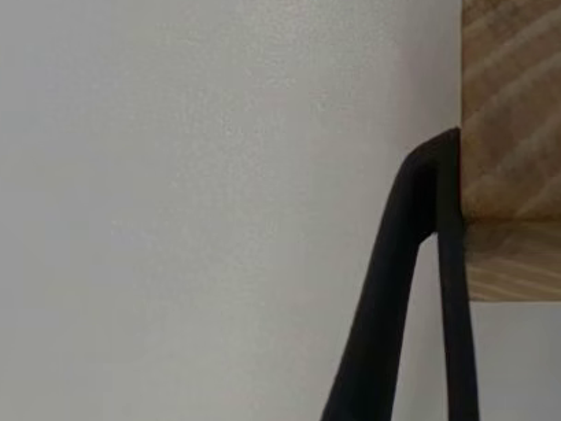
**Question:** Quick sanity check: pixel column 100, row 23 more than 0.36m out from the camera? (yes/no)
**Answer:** no

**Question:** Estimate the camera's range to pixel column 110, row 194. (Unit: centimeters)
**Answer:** Roughly 19.5cm.

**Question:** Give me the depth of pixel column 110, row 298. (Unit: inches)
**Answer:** It's about 8.1in away.

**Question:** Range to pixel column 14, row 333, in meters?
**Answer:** Looks like 0.214m.

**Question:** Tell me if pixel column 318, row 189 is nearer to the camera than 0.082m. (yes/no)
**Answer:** no

